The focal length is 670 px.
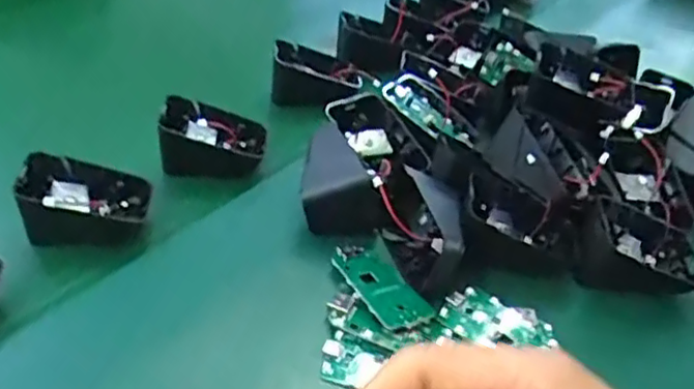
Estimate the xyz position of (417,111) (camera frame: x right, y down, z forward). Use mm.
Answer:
(48, -57, 461)

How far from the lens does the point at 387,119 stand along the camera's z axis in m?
0.441

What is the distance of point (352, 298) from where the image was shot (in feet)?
1.140

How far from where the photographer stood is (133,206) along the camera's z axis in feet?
1.298

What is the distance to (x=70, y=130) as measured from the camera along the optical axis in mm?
851

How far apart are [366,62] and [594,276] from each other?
0.983 ft

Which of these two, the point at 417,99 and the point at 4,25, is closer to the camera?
the point at 417,99

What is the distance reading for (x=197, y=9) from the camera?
34.97 inches

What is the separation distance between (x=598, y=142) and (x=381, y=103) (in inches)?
5.63

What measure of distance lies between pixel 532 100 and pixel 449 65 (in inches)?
5.23

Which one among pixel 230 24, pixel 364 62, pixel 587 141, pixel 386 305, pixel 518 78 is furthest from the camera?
pixel 230 24

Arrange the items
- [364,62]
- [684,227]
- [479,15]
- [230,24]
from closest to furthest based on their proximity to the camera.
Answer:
[684,227] < [364,62] < [479,15] < [230,24]

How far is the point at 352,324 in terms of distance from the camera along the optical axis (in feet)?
1.101

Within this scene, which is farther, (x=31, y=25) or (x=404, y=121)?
(x=31, y=25)

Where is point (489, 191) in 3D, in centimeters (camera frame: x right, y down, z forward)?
(8.3, -0.2, 39.1)

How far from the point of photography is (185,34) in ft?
2.894

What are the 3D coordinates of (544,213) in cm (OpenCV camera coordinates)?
(11.3, 1.1, 38.7)

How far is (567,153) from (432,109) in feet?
0.326

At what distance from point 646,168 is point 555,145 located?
2.64 inches

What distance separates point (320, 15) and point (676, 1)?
487 mm

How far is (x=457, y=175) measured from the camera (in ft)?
1.260

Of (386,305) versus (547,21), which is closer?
(386,305)

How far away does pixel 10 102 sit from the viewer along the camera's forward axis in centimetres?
81.5
